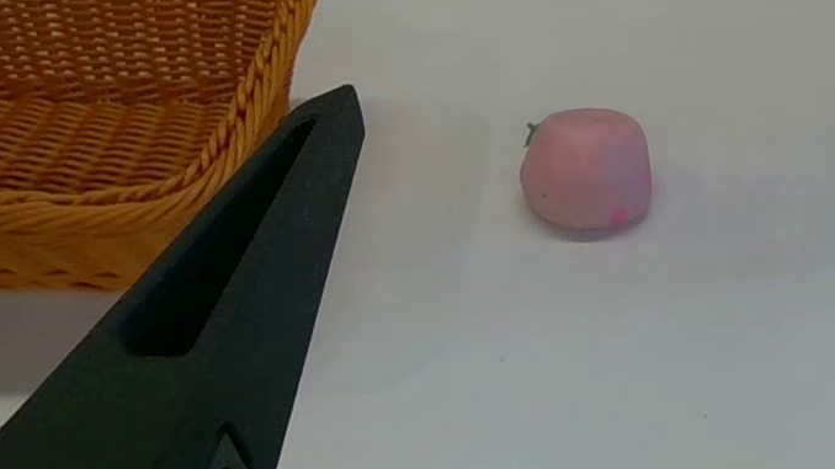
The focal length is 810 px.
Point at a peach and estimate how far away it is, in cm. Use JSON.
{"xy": [584, 168], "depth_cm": 38.1}
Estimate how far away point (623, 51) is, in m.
0.509
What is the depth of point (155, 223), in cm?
32.4
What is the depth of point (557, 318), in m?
0.359
